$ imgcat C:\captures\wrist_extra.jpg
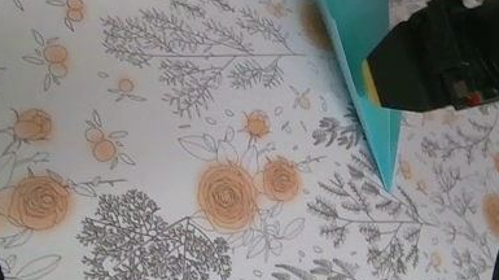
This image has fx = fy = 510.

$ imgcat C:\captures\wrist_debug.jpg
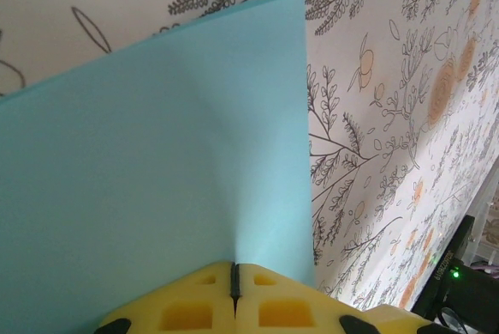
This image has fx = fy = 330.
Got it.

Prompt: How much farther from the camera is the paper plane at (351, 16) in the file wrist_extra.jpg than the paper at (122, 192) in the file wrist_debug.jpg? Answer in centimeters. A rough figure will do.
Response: 33 cm.

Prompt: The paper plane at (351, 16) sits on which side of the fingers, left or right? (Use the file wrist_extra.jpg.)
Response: Right.

